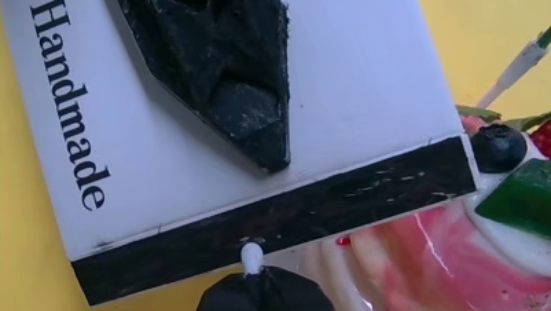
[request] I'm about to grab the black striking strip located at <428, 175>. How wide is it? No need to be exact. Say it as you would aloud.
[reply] one centimetre
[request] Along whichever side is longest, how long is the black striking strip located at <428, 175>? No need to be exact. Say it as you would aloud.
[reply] eight centimetres
